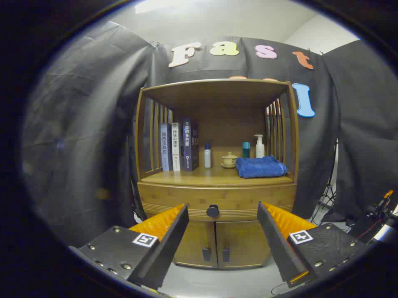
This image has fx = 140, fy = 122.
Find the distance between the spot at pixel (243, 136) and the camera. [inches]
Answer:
approx. 28.2 in
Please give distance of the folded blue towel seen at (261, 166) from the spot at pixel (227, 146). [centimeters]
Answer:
approx. 32.3 cm
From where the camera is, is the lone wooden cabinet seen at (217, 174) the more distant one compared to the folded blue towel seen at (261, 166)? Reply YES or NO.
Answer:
YES
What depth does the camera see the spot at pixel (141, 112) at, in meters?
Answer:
approx. 0.461 m
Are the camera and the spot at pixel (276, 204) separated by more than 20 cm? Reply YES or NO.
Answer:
YES
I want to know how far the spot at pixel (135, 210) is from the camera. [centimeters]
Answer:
approx. 87.0 cm
